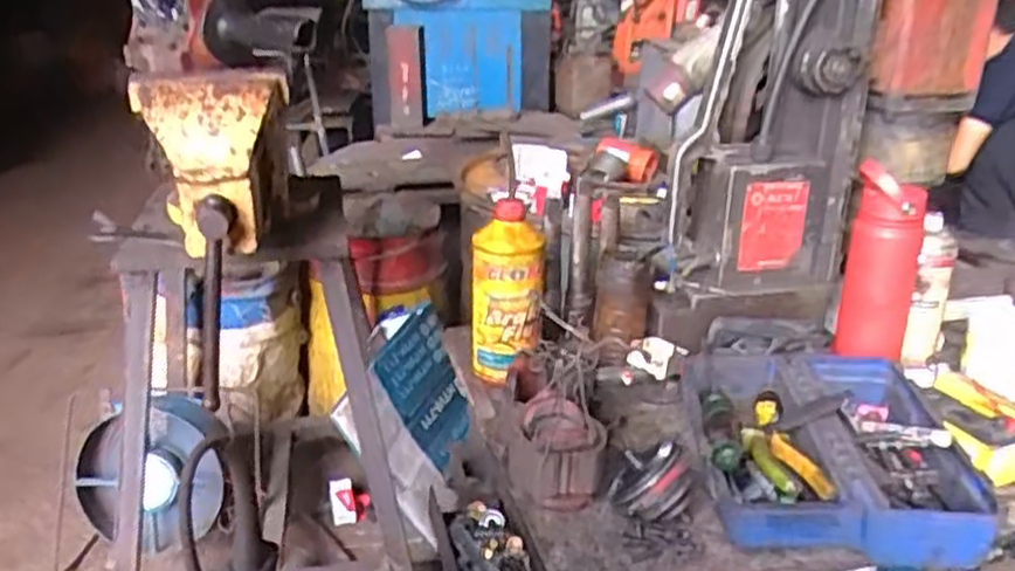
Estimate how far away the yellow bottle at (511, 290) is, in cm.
101.5
